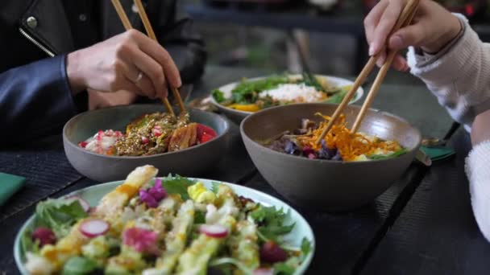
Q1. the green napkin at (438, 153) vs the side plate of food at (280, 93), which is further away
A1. the side plate of food

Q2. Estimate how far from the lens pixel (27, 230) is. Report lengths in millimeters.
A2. roughly 734 millimeters

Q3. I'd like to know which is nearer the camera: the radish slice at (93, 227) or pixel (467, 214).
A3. the radish slice at (93, 227)

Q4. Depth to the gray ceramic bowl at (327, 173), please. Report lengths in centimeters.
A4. roughly 80.9 centimeters

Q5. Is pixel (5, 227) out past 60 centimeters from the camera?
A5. yep

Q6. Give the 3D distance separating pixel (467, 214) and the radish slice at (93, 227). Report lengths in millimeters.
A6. roughly 399 millimeters

